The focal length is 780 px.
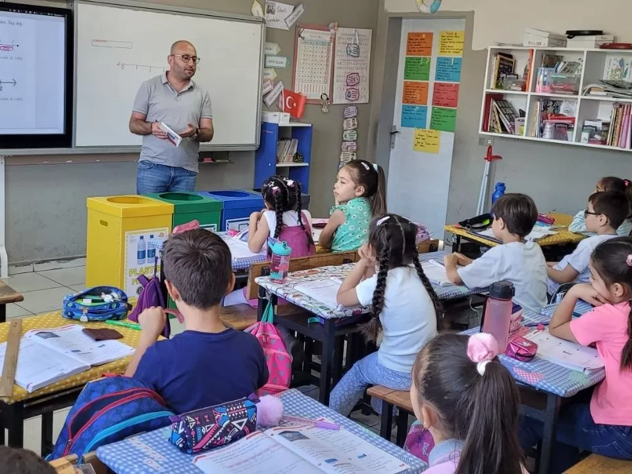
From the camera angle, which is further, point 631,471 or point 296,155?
point 296,155

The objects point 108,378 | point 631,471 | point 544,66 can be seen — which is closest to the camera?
point 108,378

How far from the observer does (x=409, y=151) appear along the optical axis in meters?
7.59

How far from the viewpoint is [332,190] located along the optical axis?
751cm

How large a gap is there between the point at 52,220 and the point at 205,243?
12.8ft

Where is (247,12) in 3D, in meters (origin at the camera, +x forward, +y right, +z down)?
(6.32, -0.56, -1.83)

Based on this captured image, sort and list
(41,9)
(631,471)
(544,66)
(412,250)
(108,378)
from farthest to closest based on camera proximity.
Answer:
(544,66), (41,9), (412,250), (631,471), (108,378)

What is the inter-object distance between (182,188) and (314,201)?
7.17 ft

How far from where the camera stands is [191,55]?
5.19 m

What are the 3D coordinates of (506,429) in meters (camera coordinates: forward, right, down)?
(1.46, 0.35, 0.36)

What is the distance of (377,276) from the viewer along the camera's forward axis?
2800mm

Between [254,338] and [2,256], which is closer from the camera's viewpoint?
[254,338]

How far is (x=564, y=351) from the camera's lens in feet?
8.49

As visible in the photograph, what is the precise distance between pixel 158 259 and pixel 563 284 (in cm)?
196

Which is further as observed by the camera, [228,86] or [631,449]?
[228,86]

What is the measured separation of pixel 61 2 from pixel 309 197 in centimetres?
288

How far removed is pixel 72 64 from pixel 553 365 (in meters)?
4.05

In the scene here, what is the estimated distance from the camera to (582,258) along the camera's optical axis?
151 inches

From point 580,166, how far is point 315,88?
7.82 feet

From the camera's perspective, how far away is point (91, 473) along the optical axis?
1.49 m

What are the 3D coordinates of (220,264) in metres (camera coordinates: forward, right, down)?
(2.01, -0.25, 0.07)

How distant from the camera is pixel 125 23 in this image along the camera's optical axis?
18.0ft

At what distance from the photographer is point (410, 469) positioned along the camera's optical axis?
167cm
